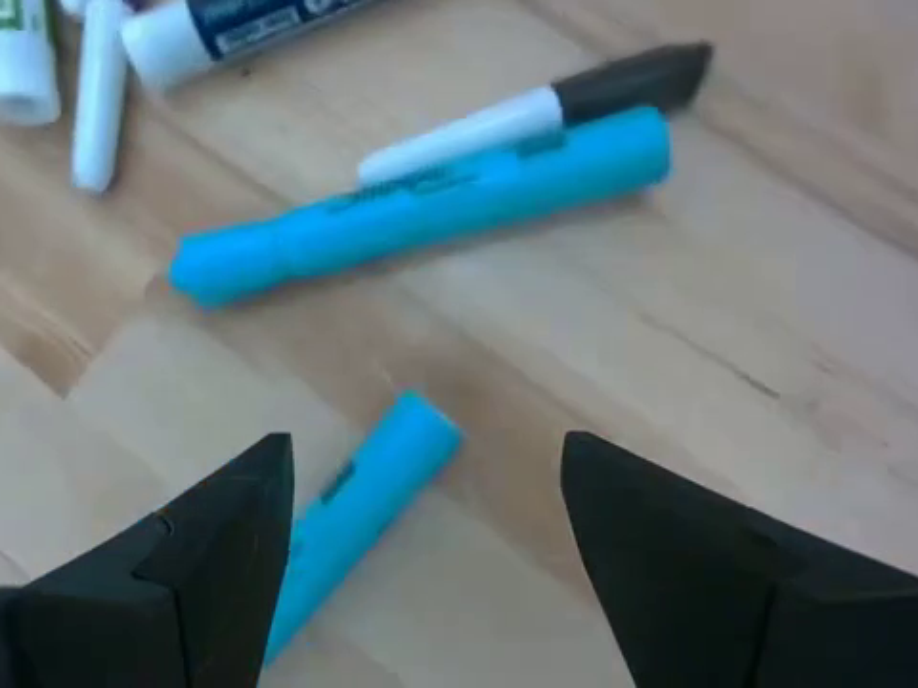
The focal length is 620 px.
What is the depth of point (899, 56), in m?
0.148
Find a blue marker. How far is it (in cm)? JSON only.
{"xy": [568, 169], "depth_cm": 14.0}
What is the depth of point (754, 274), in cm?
14.8
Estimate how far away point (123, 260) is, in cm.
17.1
